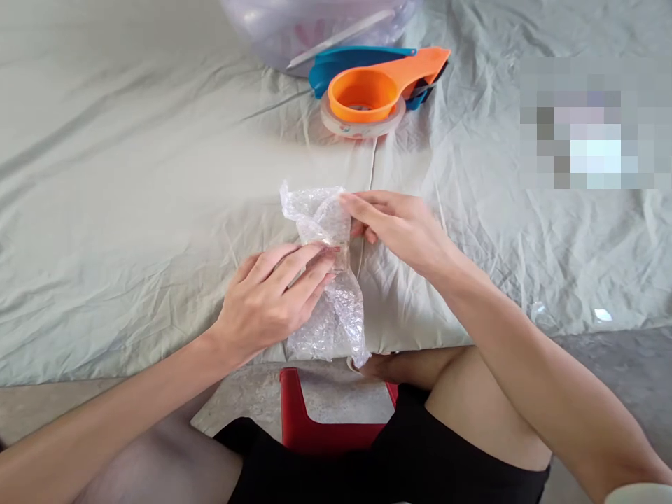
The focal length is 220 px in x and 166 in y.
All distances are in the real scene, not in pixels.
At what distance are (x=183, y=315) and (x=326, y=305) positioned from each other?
173 millimetres

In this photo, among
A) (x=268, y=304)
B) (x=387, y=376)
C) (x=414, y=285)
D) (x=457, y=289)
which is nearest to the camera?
(x=268, y=304)

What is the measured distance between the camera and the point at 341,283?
228 mm

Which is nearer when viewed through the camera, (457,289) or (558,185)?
(457,289)

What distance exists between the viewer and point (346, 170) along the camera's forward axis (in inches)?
11.52

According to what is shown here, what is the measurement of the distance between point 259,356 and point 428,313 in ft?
0.692

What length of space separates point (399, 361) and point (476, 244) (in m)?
0.379

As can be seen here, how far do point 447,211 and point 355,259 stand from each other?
148mm

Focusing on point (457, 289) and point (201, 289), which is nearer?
point (457, 289)

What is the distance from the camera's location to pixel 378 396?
740 mm

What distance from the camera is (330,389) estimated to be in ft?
2.328

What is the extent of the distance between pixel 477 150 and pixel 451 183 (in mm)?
73

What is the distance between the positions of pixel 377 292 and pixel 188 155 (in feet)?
1.101

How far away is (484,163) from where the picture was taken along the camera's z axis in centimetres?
31.9

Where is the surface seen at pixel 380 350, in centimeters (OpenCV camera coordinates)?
(5.0, 15.3, 26.6)

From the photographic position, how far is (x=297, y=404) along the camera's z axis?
54.1 cm

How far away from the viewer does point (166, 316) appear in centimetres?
23.9

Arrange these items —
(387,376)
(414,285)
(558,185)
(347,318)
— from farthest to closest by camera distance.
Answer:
(387,376)
(558,185)
(414,285)
(347,318)

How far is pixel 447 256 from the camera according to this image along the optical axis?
0.617 feet

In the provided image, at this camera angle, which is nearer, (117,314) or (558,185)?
(117,314)

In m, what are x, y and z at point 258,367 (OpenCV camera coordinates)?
(-0.254, 0.501, 0.692)

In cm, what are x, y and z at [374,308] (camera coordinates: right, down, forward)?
(4.4, 9.0, 27.2)

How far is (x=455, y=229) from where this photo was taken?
30.1 centimetres
